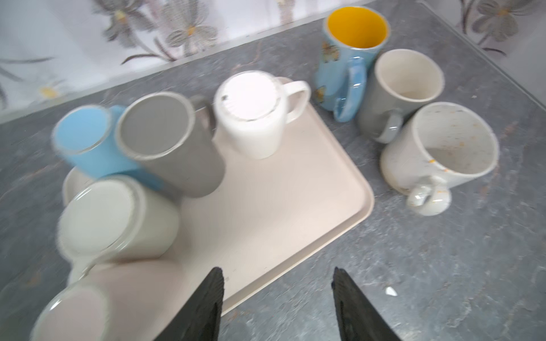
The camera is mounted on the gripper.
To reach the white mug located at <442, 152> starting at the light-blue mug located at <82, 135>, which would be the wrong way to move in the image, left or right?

left

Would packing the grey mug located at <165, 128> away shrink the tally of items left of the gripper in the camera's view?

yes

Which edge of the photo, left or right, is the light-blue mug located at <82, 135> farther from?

right

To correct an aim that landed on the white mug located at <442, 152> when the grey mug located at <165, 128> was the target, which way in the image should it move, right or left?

left

